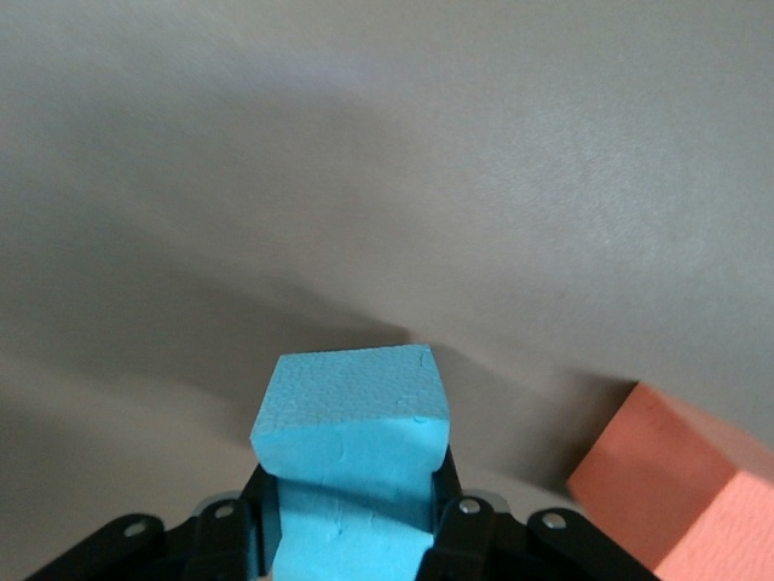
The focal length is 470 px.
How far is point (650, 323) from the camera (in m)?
0.20
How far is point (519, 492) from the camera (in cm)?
22.1
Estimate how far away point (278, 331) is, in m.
0.20
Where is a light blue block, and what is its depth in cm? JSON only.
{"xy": [351, 430], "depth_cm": 12.7}
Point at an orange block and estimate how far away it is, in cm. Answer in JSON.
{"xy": [675, 483], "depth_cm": 16.4}
